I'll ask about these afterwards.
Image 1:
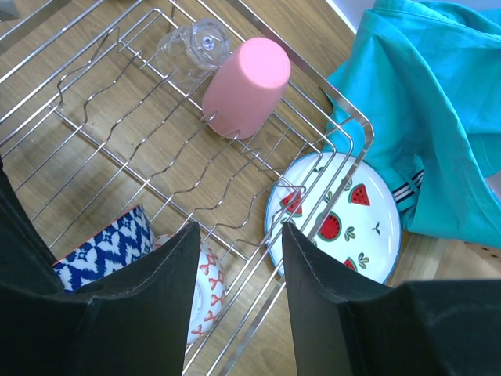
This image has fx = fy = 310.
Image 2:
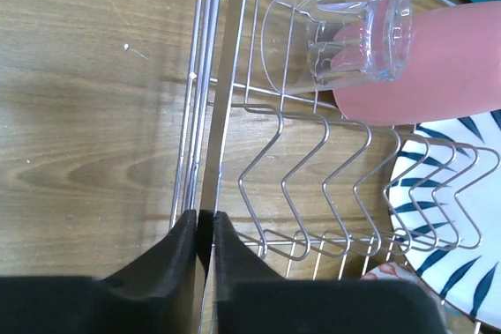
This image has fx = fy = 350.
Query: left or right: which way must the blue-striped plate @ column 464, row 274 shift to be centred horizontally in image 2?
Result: left
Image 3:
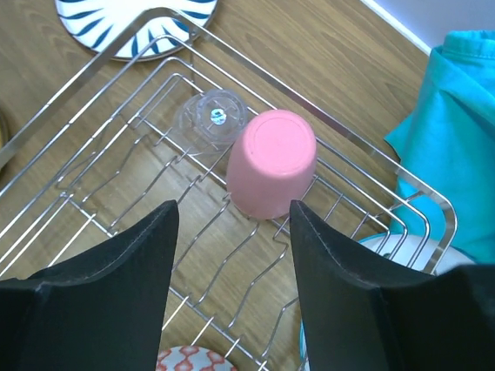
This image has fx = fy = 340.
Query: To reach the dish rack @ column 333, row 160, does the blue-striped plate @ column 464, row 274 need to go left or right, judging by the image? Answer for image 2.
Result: left
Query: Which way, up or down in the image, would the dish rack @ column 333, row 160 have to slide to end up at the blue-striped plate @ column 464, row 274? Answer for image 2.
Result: down
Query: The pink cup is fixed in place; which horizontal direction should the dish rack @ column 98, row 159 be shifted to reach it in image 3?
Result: right
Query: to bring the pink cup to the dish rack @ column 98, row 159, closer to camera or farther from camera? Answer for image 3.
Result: farther
